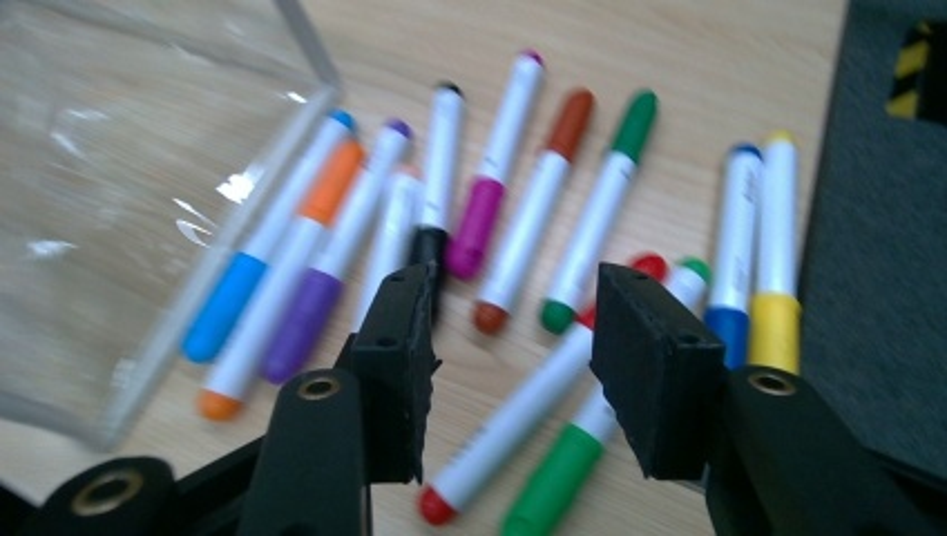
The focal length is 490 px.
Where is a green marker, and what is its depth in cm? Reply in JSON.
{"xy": [604, 206], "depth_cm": 21.6}
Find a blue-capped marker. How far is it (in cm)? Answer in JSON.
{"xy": [215, 318], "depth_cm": 19.5}
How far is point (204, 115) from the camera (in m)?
0.26
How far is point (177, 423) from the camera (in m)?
0.19
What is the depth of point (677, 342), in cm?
6.9
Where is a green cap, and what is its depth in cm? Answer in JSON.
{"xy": [633, 132], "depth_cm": 23.1}
